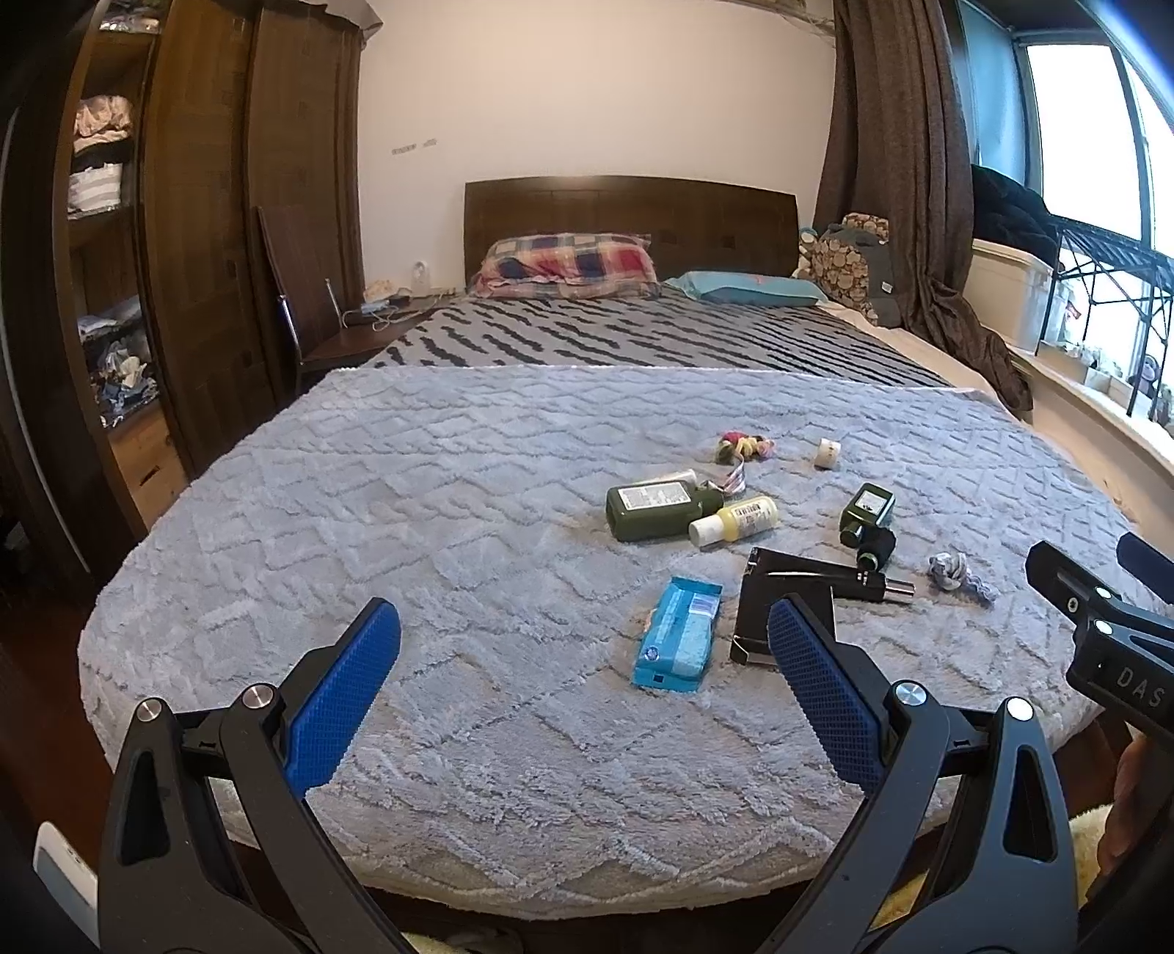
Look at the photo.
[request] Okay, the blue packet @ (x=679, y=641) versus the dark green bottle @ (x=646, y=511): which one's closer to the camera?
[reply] blue packet
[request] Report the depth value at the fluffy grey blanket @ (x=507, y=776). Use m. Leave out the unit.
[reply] 0.204
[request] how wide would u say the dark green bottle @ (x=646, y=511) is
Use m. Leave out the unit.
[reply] 0.049
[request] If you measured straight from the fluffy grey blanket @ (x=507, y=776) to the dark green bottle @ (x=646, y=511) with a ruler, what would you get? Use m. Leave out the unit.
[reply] 0.237
